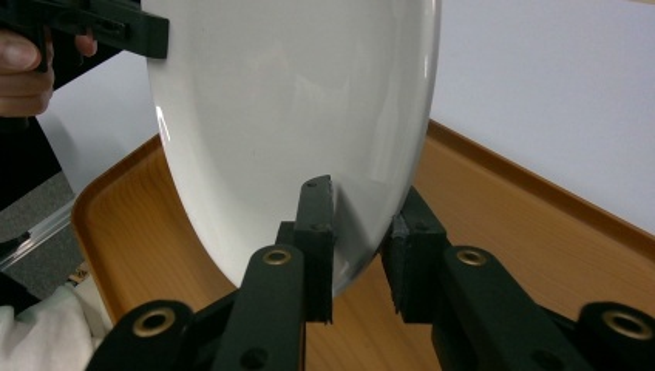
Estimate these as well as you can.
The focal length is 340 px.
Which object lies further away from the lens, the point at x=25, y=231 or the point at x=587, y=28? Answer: the point at x=25, y=231
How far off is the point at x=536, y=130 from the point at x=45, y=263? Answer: 1.572 meters
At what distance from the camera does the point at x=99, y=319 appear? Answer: 0.279 meters
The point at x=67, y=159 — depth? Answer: 0.357 meters
